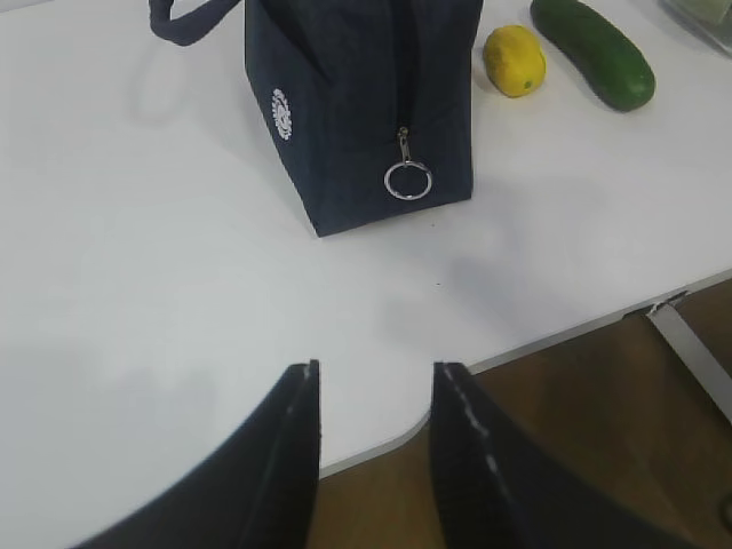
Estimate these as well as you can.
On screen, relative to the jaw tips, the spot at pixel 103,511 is lower.
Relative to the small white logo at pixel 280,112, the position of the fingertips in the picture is lower.
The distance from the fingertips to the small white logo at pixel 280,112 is 13.7 in.
